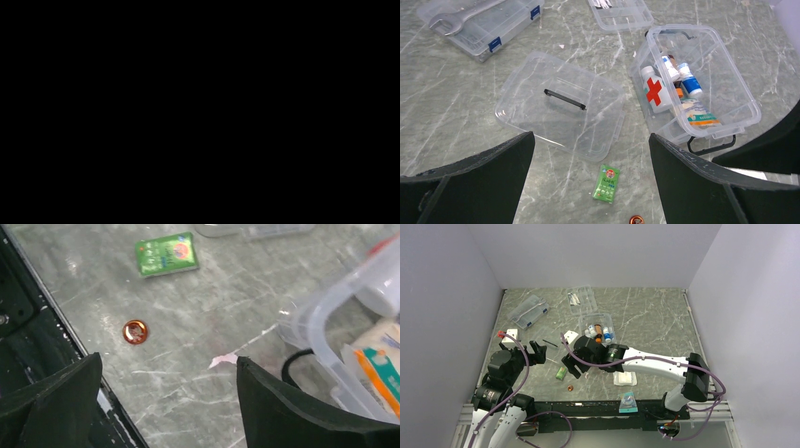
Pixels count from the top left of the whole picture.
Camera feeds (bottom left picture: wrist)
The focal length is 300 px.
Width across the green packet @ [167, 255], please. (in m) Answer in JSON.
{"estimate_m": 0.036}
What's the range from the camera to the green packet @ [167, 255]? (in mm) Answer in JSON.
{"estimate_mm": 289}
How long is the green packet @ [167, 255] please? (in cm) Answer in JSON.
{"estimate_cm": 5.8}
